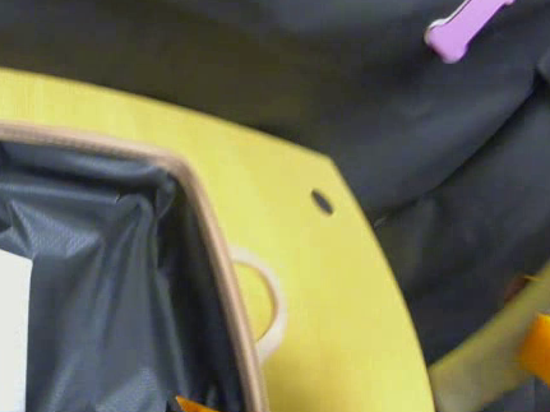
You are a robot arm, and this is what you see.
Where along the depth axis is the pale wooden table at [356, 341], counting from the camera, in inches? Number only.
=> 21.0
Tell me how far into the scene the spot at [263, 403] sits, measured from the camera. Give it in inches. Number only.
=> 10.6
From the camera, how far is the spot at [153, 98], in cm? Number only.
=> 54.5
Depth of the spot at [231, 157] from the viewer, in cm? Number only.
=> 58.5
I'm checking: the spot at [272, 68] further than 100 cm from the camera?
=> No
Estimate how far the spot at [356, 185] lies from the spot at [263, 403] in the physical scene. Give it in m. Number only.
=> 0.632
